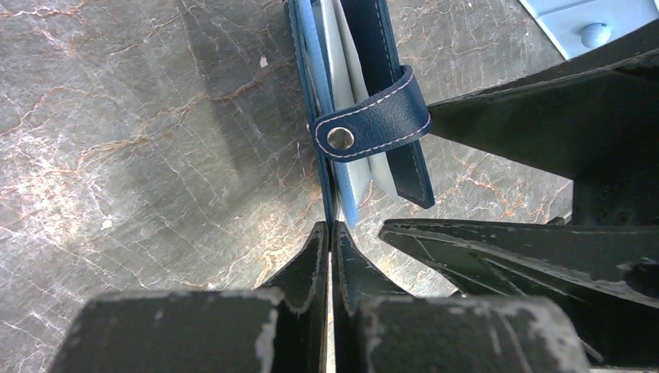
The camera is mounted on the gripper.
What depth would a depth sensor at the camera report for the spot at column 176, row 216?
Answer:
Maybe 164 millimetres.
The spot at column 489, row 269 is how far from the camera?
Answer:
Its depth is about 114 millimetres.
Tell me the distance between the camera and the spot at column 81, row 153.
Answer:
I'd estimate 140 millimetres.
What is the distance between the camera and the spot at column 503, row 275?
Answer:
I'd estimate 113 millimetres.
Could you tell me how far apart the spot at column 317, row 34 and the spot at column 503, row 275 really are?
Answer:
Estimated: 105 millimetres.
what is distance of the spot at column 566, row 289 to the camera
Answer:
Roughly 106 millimetres.
